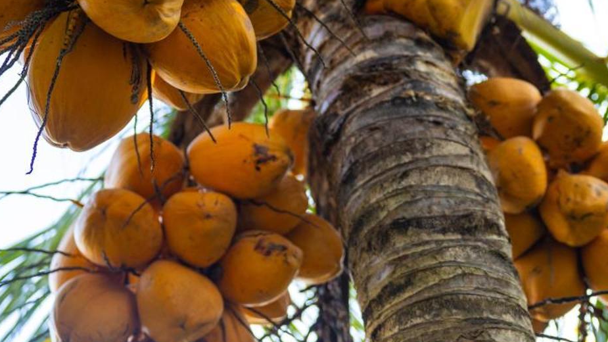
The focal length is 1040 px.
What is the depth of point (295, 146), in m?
1.973
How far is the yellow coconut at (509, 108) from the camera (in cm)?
194.2
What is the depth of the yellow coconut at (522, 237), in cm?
188.8
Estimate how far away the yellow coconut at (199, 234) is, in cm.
157.9
